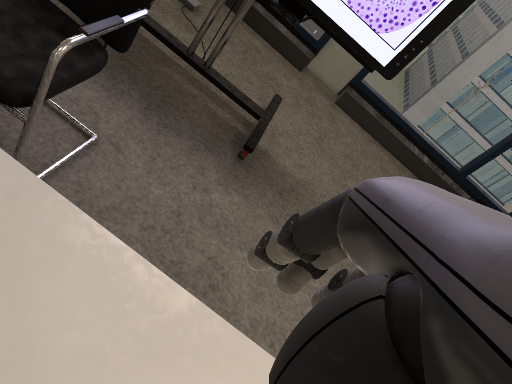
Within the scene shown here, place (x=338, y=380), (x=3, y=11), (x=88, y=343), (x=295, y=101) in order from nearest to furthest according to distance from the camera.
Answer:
1. (x=338, y=380)
2. (x=88, y=343)
3. (x=3, y=11)
4. (x=295, y=101)

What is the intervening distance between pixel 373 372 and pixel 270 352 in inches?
62.54

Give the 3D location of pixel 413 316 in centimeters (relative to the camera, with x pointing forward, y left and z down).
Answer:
(6.9, -2.8, 2.2)

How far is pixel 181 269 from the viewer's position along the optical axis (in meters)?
1.520

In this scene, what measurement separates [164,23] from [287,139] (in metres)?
1.082

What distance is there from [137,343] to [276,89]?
8.488 ft

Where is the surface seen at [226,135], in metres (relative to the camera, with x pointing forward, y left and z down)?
(2.201, 0.166, -0.318)

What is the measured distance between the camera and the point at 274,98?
252.1 cm

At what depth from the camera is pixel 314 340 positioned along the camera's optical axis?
78mm

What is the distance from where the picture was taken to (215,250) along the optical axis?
1.674 m

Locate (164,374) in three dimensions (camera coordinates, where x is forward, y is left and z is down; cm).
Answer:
(51.6, 12.1, 24.0)

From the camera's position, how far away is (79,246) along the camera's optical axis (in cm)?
54.8

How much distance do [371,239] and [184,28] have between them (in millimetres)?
2802

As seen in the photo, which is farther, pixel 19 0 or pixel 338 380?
pixel 19 0

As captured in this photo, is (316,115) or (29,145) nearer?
(29,145)

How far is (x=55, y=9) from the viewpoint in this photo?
4.054 ft

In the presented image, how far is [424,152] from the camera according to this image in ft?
11.798

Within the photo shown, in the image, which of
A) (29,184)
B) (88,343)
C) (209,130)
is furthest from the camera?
(209,130)

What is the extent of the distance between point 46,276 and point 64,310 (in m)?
0.050

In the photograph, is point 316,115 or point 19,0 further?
point 316,115

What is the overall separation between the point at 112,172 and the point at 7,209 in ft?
3.636

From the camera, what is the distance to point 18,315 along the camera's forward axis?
457 millimetres

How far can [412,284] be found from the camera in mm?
74
